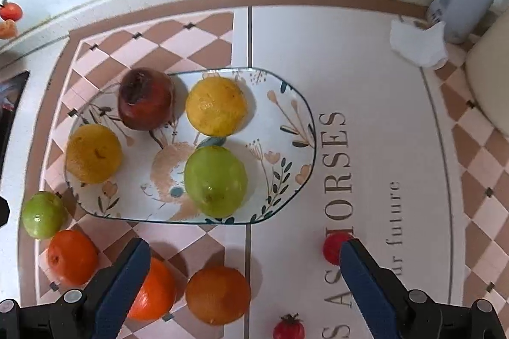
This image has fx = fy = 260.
proximity winner the plate located at (275,142) vs the green fruit located at (215,181)	green fruit
the green fruit located at (215,181) width estimate (centimetres)	6
est. distance the green fruit located at (215,181) to the dark red apple located at (147,92) (centimetres)	11
